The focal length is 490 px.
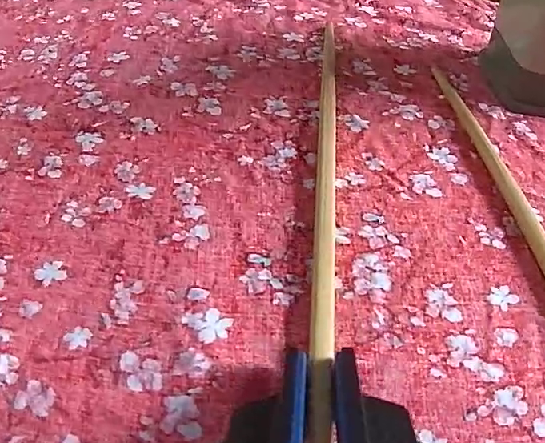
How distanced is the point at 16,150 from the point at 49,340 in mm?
97

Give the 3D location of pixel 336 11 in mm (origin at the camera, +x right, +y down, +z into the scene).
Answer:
(36, -126, 276)

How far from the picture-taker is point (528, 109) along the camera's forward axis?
216 mm

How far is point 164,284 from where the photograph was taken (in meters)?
0.148

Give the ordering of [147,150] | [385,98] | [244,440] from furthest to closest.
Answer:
[385,98] → [147,150] → [244,440]

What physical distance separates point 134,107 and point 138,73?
0.029 metres

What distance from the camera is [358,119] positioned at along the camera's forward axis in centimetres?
20.6

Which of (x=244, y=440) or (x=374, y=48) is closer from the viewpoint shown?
(x=244, y=440)

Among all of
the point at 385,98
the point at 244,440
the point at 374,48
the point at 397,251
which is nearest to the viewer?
the point at 244,440

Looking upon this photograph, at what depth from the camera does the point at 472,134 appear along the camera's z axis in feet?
0.651

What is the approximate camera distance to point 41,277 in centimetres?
14.8

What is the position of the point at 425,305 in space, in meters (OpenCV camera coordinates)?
(0.047, 0.026, 0.145)

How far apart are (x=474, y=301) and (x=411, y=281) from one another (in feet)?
0.071

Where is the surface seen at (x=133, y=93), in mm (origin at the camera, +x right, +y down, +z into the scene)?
(-64, -59, 215)

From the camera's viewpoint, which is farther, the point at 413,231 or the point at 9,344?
the point at 413,231

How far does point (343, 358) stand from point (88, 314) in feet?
0.256

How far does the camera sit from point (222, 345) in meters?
0.135

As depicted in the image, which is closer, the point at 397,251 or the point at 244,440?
the point at 244,440

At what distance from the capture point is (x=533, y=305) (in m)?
0.145

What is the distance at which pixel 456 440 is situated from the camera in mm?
116

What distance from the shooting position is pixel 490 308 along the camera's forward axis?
14.4 centimetres

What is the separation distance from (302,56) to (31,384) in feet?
0.629

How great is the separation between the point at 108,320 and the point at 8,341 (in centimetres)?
3.4
